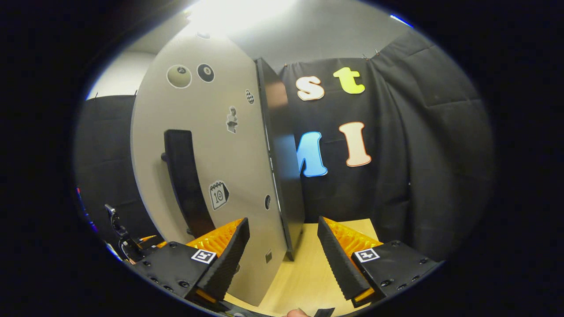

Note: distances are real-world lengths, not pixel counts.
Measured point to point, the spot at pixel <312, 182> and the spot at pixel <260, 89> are 0.682 m apart.
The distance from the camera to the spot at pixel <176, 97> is 0.140 m.
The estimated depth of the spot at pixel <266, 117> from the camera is 0.393 m.
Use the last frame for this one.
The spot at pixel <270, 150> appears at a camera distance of 0.413 m.
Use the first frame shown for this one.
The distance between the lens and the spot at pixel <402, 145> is 0.606 m.
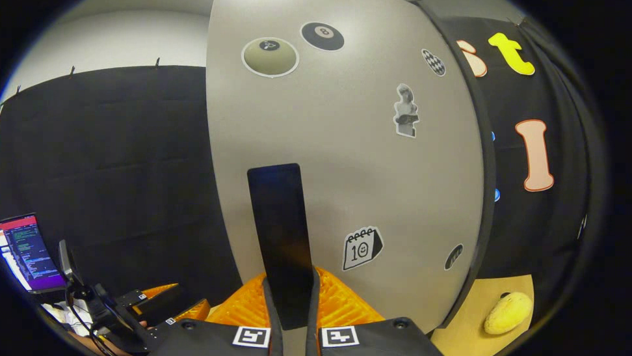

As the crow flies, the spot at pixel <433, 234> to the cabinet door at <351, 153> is 0.155 m.
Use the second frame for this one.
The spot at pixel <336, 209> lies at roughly 0.163 m from the camera.
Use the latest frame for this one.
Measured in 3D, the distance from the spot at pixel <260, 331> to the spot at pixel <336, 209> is 0.118 m.
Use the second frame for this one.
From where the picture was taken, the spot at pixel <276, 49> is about 0.143 m away.
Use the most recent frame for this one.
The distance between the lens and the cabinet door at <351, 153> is 0.168 m.
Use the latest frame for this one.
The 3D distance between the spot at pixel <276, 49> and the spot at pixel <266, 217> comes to 0.151 m.
